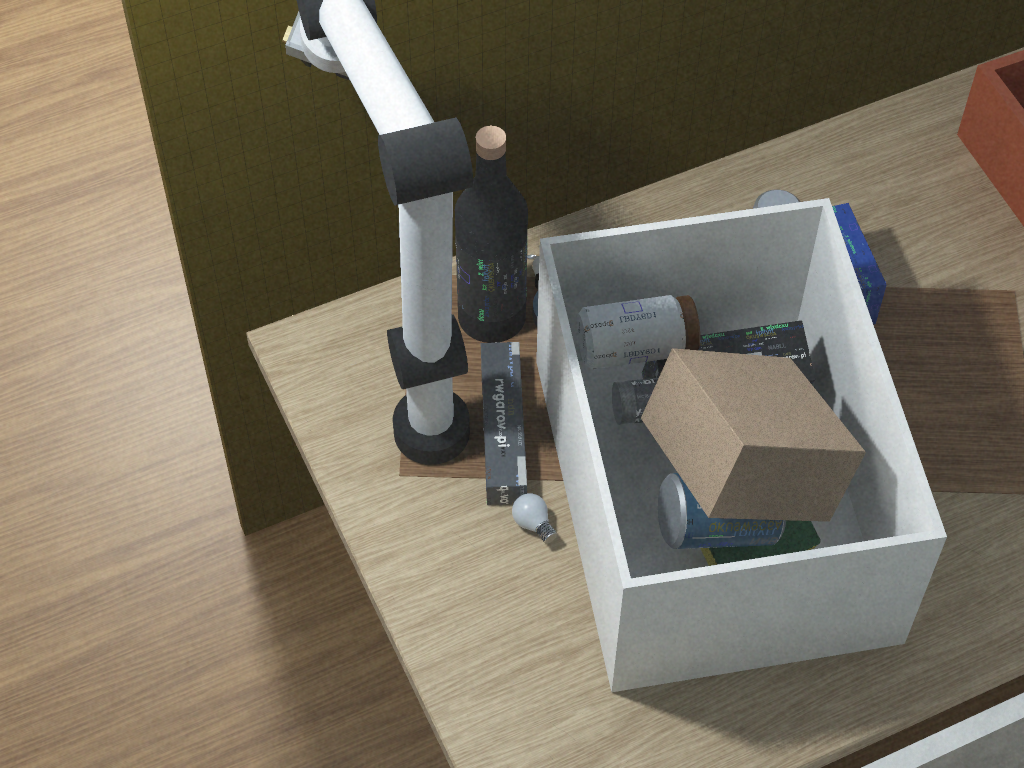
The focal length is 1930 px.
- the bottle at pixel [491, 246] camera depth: 6.5 ft.
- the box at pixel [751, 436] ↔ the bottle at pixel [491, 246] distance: 1.2 ft.
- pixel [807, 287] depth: 6.8 ft.
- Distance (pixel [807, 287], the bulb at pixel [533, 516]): 1.3 ft.
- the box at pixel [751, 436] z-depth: 5.8 ft.
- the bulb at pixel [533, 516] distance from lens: 6.5 ft.
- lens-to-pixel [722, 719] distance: 6.2 ft.
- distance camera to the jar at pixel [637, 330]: 6.3 ft.
